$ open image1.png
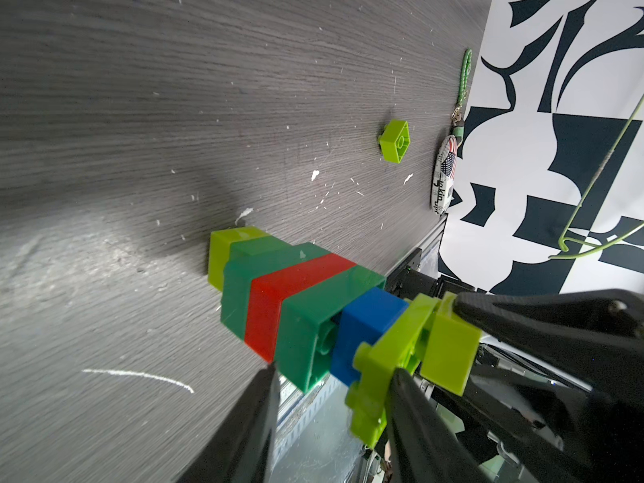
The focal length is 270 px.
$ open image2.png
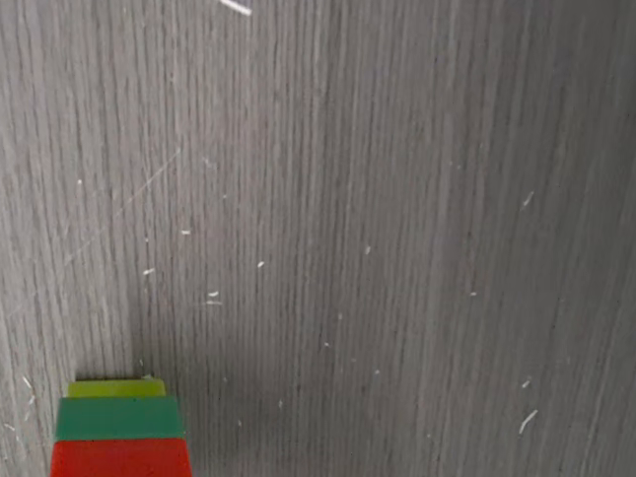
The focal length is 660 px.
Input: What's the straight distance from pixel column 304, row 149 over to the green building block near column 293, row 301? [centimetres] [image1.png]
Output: 13.2 centimetres
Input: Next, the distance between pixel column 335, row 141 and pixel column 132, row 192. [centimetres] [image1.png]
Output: 16.2 centimetres
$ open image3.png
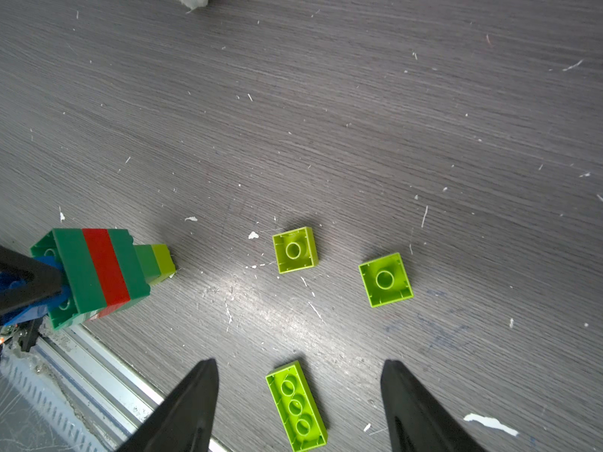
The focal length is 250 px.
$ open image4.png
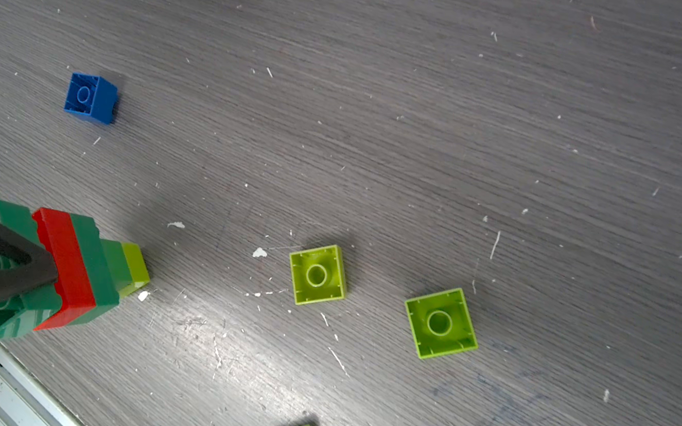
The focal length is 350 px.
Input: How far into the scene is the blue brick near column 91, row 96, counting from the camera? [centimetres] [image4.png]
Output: 27.6 centimetres
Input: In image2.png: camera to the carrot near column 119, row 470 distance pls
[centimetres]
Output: 14.0 centimetres
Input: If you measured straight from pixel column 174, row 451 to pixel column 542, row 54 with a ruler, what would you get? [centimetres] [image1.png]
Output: 81.0 centimetres
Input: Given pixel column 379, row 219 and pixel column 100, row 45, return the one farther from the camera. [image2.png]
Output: Pixel column 379, row 219
